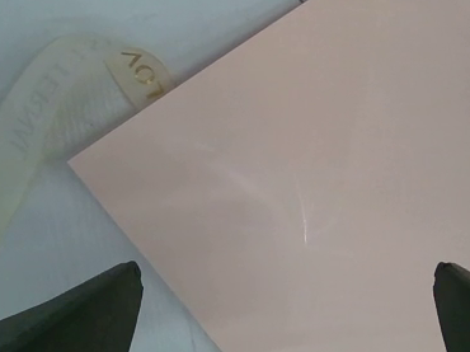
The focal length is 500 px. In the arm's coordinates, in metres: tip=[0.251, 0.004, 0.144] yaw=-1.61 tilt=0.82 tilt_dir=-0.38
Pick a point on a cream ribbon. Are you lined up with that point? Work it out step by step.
Cream ribbon: pixel (87, 83)
Going straight down, the gripper lands at: (207, 220)
Gap right in the picture ≈ -0.058 m
Gap up in the picture ≈ 0.070 m
Picture right, in the arm's axes = (cos(yaw), sin(yaw)) = (cos(-1.61), sin(-1.61)) = (-0.039, -0.999)
Picture up, in the arm's axes = (-sin(yaw), cos(yaw)) = (0.999, -0.039)
Move = gap right · picture right + gap up · picture up = -0.058 · (-0.039, -0.999) + 0.070 · (0.999, -0.039) = (0.072, 0.055) m
Target = tip + move = (0.251, 0.004) + (0.072, 0.055) = (0.323, 0.059) m
Length of the move = √(0.072² + 0.055²) = 0.091 m
Lined up (within 0.02 m)? 0.091 ≥ 0.02, so no
